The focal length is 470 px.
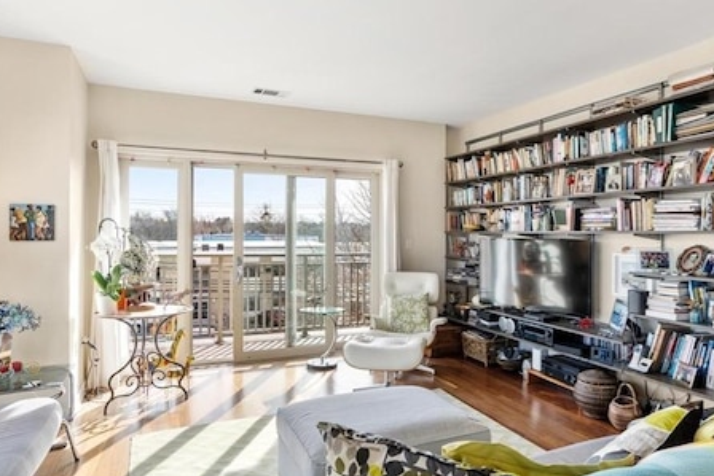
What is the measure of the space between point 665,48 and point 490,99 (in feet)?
4.94

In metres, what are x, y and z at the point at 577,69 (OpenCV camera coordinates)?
(1.70, -1.30, 3.56)

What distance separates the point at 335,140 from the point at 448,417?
11.2ft

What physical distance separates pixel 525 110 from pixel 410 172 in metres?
1.37

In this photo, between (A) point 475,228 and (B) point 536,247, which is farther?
(A) point 475,228

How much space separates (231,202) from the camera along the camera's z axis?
473 centimetres

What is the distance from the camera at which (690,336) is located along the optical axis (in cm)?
289

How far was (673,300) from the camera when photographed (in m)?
2.98

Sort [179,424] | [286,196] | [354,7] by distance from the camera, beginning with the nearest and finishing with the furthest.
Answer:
[354,7] < [179,424] < [286,196]

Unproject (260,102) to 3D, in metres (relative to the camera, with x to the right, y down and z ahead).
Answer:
(-0.94, -1.32, 4.63)

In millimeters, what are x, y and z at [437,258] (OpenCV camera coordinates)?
(947, 249, 5405)

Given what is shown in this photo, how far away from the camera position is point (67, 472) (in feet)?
8.31

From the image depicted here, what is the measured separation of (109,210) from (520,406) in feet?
12.2

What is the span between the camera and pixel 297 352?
4888 millimetres

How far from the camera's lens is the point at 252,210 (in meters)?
4.80

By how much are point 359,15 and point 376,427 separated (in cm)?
226

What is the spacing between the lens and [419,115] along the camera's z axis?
5020 mm

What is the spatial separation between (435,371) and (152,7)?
143 inches

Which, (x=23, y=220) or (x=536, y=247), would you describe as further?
(x=536, y=247)

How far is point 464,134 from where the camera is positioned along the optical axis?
5.39m

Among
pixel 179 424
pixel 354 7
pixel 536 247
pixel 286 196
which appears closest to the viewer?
pixel 354 7

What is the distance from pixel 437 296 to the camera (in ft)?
15.2

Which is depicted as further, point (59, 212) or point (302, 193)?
point (302, 193)
